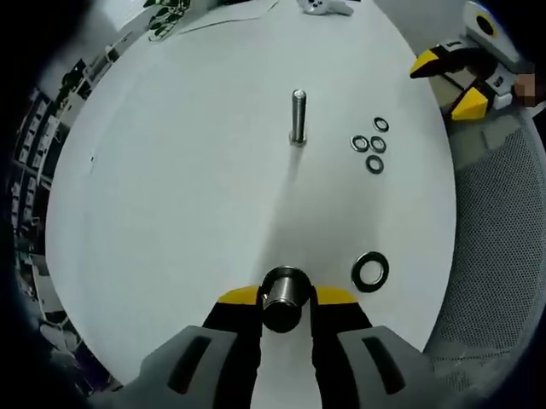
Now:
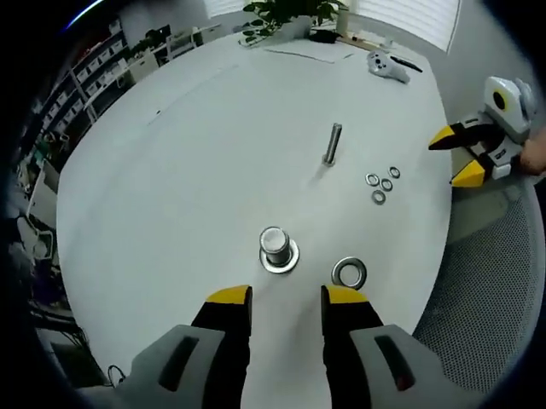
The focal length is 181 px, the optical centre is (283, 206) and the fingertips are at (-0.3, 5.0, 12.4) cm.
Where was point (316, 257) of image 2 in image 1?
[331, 257]
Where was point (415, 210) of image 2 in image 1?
[417, 163]
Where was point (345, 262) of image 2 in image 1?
[365, 259]
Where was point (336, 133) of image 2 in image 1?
[299, 103]
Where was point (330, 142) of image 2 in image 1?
[294, 115]
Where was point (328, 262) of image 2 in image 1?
[346, 261]
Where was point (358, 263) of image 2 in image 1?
[379, 257]
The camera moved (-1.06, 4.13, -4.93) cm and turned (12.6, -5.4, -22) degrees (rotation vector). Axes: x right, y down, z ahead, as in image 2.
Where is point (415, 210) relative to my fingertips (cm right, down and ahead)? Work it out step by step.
Same point in image 1: (417, 163)
Lens distortion: large, but it mostly cancels out here
Without the rotation = (417, 163) rotated by (-12.6, 5.4, 22) degrees = (445, 262)
Parallax in y = 262 − 210 = 52 px
Pixels from centre = 262 − 206 = 56 px
Depth = (focal length × move down − pixels from centre × move ahead) ÷ parallax = (181 × 4.13 − 56 × (-4.93)) ÷ 52 = (747.53 − (-276.08)) ÷ 52 = 1023.61 ÷ 52 = 19.7 cm
Right of the camera ≈ 17.9 cm
Down from the camera ≈ 0.5 cm
From the fingertips = (right, down, depth) − fingertips = (17.9, 0.5, 19.7) − (-0.3, 5.0, 12.4) = (18.2, -4.5, 7.3) cm
Would closing now pinch that exact spot? no
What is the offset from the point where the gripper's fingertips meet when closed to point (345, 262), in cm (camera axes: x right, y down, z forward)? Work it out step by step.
Same point in image 1: (365, 259)
Lens distortion: small
Without the rotation = (365, 259) rotated by (-12.6, 5.4, 22) degrees = (358, 345)
Parallax in y = 345 − 262 = 83 px
Pixels from centre = 345 − 206 = 139 px
Depth = (focal length × move down − pixels from centre × move ahead) ÷ parallax = (181 × 4.13 − 139 × (-4.93)) ÷ 83 = (747.53 − (-685.27)) ÷ 83 = 1432.8 ÷ 83 = 17.3 cm
Right of the camera ≈ 6.4 cm
Down from the camera ≈ 5.8 cm
From the fingertips = (right, down, depth) − fingertips = (6.4, 5.8, 17.3) − (-0.3, 5.0, 12.4) = (6.7, 0.8, 4.9) cm
Would closing now pinch that exact spot? no
